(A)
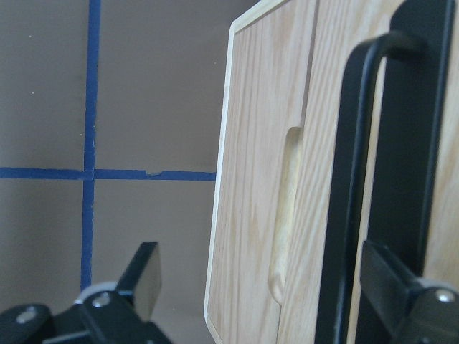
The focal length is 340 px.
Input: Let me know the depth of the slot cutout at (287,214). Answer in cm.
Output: 23.3
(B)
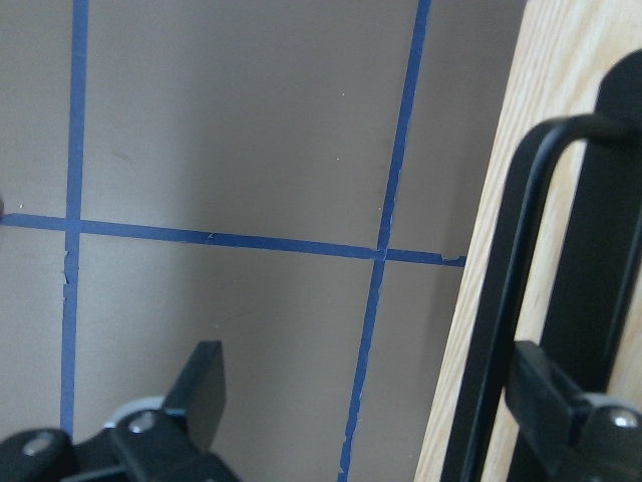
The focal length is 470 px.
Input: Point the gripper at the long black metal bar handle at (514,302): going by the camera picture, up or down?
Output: up
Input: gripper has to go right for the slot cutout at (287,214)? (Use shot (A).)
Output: Yep
